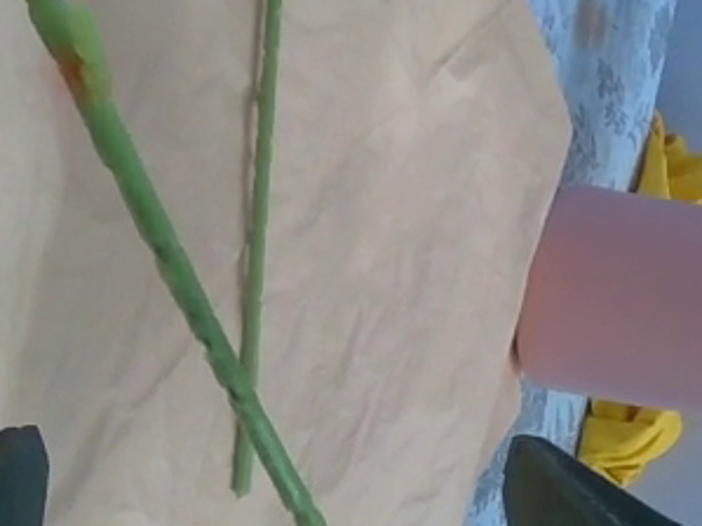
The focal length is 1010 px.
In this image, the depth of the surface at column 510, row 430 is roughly 615 mm.
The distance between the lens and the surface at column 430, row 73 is 417 mm.
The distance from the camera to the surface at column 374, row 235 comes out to 393 mm.
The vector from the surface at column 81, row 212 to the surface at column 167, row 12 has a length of 60 mm.
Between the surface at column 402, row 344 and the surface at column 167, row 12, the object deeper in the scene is the surface at column 402, row 344.
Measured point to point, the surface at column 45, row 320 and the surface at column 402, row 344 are 194 mm apart.
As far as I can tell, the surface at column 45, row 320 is 235 mm from the camera.
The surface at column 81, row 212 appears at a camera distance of 241 mm.
